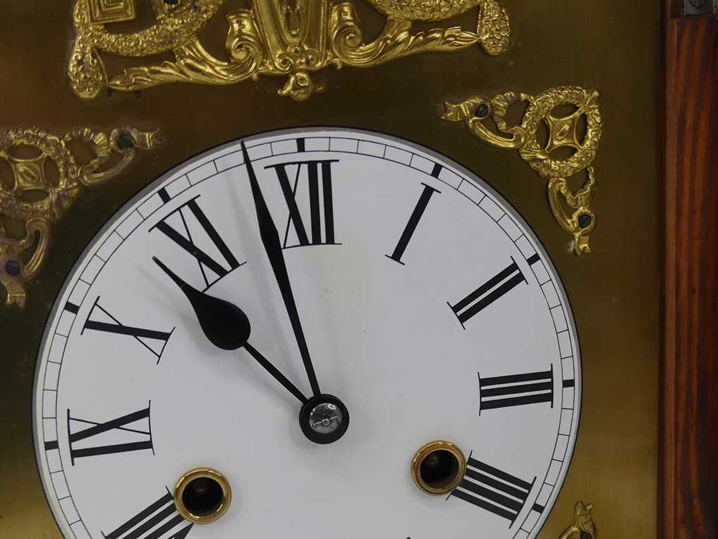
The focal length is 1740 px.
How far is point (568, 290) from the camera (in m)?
0.515
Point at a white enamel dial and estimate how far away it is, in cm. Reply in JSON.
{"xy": [371, 343], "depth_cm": 50.3}
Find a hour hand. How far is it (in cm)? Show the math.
Location: (226, 327)
Edges: (151, 257), (305, 400)
Apparent size = sqrt((305 - 151)^2 + (400 - 257)^2) = 210 px
True size ≈ 5.8 cm
Distance from the camera = focal length * true size / apparent size = 1740 * 5.8 / 210 = 48.1 cm
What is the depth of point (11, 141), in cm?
47.2
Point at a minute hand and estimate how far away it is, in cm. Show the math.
Location: (279, 267)
Edges: (242, 140), (317, 393)
Apparent size = sqrt((317 - 242)^2 + (393 - 140)^2) = 264 px
True size ≈ 7.4 cm
Distance from the camera = focal length * true size / apparent size = 1740 * 7.4 / 264 = 48.8 cm
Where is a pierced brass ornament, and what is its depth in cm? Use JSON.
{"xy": [44, 188], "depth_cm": 47.7}
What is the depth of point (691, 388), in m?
0.524
